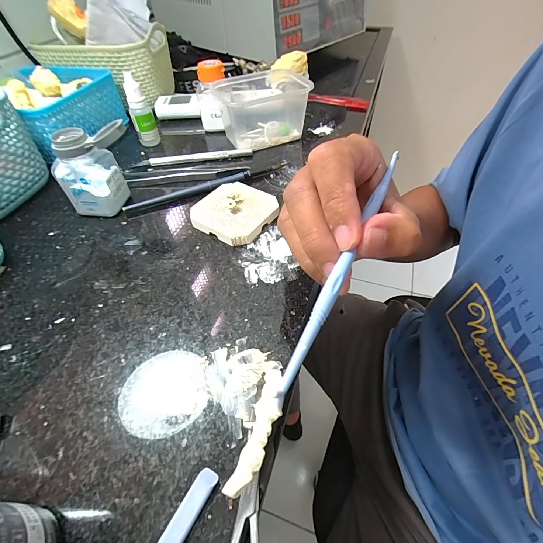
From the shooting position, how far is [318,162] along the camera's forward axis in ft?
0.441

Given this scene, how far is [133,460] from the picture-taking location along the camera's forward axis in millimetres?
148

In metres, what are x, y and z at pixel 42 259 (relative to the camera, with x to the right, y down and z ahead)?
(-0.189, -0.010, 0.241)

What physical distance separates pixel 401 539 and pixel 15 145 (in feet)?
1.805

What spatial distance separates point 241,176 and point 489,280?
244 mm

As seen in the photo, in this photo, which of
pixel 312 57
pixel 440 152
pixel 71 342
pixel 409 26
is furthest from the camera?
pixel 440 152

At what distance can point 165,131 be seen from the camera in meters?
0.417

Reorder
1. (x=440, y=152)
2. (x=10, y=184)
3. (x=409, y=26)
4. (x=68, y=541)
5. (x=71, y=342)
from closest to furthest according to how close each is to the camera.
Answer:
(x=68, y=541)
(x=71, y=342)
(x=10, y=184)
(x=409, y=26)
(x=440, y=152)

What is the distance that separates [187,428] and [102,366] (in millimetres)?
69

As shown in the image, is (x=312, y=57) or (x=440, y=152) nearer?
(x=312, y=57)

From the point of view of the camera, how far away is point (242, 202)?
26.8cm

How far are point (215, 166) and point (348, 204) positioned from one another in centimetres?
25.1

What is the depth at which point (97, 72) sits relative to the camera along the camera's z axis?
367 millimetres

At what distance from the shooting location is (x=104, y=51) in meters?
0.352

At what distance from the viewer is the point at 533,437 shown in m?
0.197

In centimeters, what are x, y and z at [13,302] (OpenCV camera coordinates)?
(-18.8, 2.2, 21.3)

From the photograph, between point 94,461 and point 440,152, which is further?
point 440,152

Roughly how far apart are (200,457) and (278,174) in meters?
0.262

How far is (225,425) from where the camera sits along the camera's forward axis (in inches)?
6.22

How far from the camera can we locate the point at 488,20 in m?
0.841

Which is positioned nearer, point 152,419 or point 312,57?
point 152,419

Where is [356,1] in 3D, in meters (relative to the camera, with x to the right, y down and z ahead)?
(0.182, -0.582, 0.629)

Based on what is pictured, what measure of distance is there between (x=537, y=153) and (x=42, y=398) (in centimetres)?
37.0
